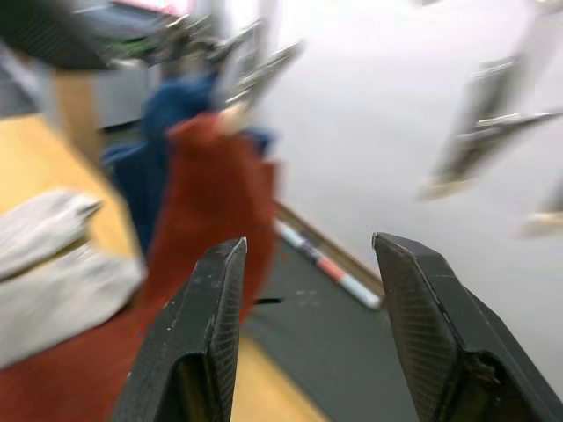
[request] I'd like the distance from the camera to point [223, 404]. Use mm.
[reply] Point [223, 404] sits 66 mm from the camera.
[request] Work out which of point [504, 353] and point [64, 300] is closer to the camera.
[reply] Between point [504, 353] and point [64, 300], the one more in the foreground is point [504, 353].
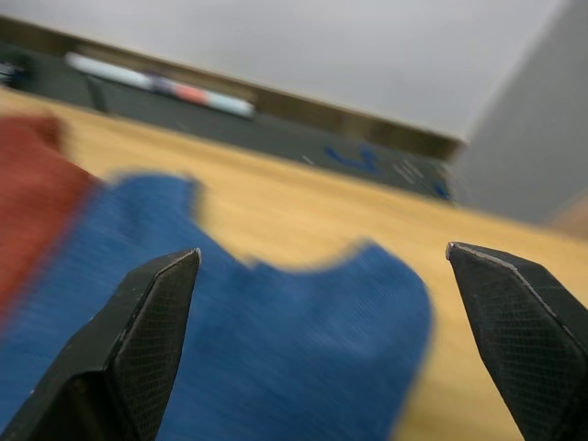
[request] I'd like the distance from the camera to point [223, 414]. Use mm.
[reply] Point [223, 414] sits 129 mm from the camera.
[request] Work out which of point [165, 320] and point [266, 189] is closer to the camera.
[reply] Between point [165, 320] and point [266, 189], the one more in the foreground is point [165, 320].
